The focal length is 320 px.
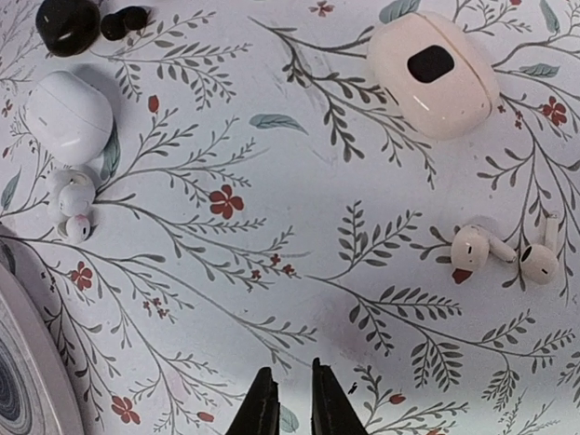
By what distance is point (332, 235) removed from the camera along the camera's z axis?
12.2 centimetres

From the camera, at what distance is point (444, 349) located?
11.3 cm

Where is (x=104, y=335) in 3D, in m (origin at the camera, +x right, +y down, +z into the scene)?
(-0.093, 0.059, 0.133)

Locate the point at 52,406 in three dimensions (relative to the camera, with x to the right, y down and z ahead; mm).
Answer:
(-117, 93, 106)

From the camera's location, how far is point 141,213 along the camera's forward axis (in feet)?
0.438

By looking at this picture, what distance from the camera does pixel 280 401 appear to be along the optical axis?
0.071 meters

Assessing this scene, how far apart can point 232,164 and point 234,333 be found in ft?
0.231

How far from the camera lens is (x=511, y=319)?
0.361 ft

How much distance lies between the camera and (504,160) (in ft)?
0.376

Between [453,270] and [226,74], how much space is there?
0.129m

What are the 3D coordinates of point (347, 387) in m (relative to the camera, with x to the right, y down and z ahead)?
(0.024, 0.070, 0.118)

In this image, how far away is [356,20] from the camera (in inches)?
4.97

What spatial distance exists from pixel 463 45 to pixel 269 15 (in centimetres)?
9.0

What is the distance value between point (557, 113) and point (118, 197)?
8.56 inches

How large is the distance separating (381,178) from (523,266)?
0.073 meters

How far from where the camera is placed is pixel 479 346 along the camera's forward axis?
11.1cm

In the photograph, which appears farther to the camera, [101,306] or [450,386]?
[101,306]

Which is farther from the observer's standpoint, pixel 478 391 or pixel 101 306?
pixel 101 306

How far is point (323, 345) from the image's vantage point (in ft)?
0.394

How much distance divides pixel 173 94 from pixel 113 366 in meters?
0.138
